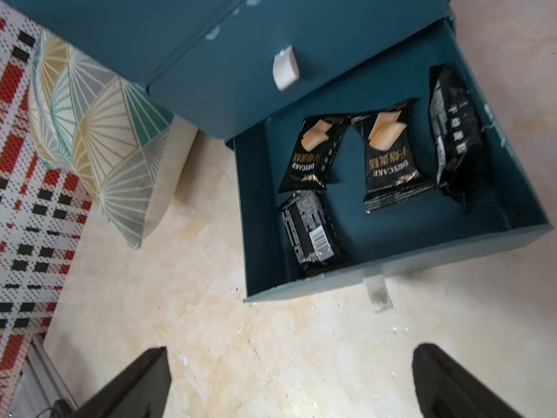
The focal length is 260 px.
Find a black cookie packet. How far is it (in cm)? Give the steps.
Position in the image: (323, 128)
Edge pixels: (301, 190), (329, 114)
Size in pixels = sqrt((329 - 301)**2 + (190 - 114)**2) = 81 px
Real size ~ 7.5 cm
Depth = focal length * real size / size in pixels = 260 * 7.5 / 81 = 24.1 cm
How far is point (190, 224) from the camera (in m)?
0.36
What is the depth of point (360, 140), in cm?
24.9
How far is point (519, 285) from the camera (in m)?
0.17
